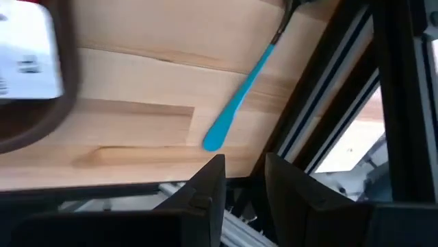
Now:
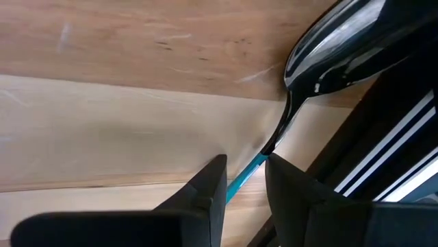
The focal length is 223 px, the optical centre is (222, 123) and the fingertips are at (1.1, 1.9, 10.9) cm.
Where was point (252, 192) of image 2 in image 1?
[264, 92]
